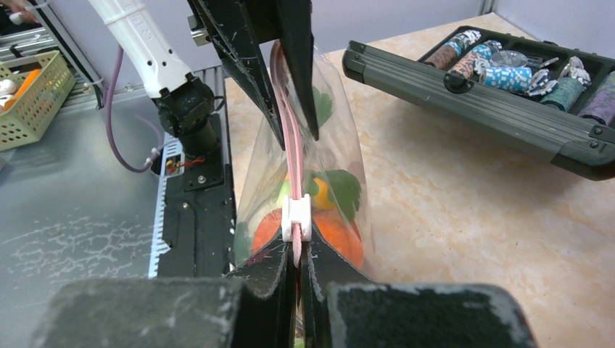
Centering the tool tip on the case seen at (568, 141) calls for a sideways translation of 248 mm to the right.
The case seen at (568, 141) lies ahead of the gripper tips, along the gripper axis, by 130 mm.
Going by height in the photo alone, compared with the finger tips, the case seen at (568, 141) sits higher.
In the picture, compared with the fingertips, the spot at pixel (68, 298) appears lower.
